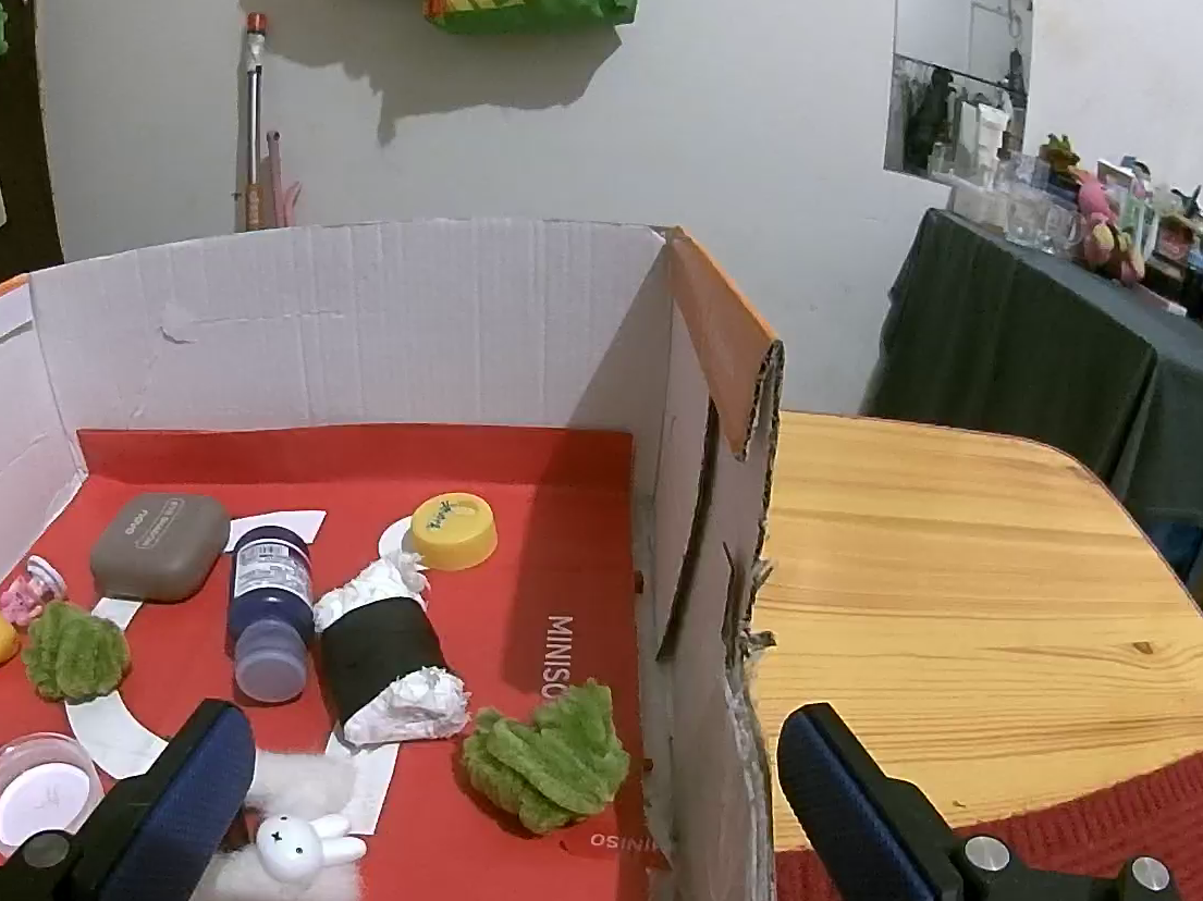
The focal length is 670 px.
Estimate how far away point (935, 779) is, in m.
0.154
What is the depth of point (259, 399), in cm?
24.4
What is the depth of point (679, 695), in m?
0.170
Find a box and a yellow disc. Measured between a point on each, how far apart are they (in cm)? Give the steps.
Box: pixel (465, 319), depth ~ 22.9 cm
Yellow disc: pixel (453, 530), depth ~ 22.4 cm
Difference across the image ~ 7.4 cm
Depth difference = 22.9 - 22.4 = 0.5 cm
Total distance = sqrt(difference across the image**2 + depth difference**2) = sqrt(7.4**2 + 0.5**2) = 7.4 cm
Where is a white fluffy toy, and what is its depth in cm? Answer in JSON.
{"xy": [302, 864], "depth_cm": 11.6}
